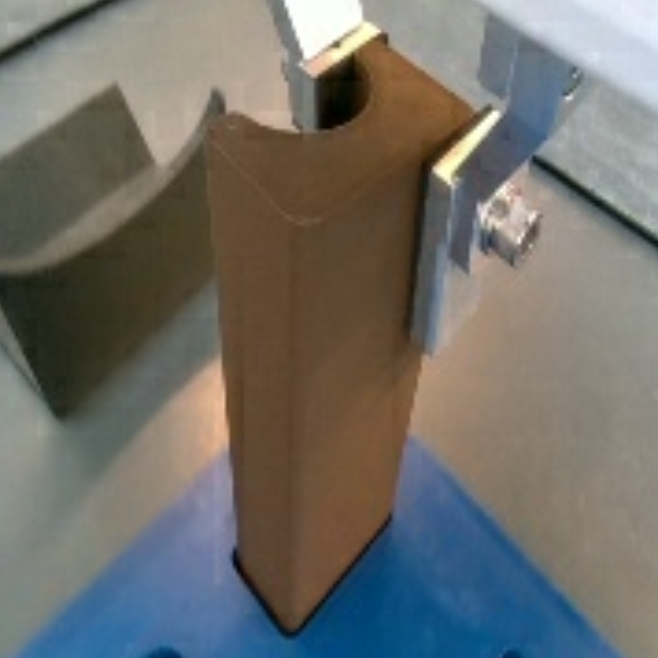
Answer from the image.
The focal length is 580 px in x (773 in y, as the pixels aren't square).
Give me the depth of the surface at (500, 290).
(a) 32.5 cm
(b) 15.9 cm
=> (a)
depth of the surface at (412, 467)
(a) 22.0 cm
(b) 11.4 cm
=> (a)
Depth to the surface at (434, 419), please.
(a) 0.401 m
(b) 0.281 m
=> (b)
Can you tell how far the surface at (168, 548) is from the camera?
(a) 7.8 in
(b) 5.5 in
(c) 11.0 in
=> (a)
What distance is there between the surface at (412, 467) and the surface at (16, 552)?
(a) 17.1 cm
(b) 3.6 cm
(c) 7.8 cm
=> (a)
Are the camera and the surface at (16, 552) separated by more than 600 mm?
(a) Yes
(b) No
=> (b)
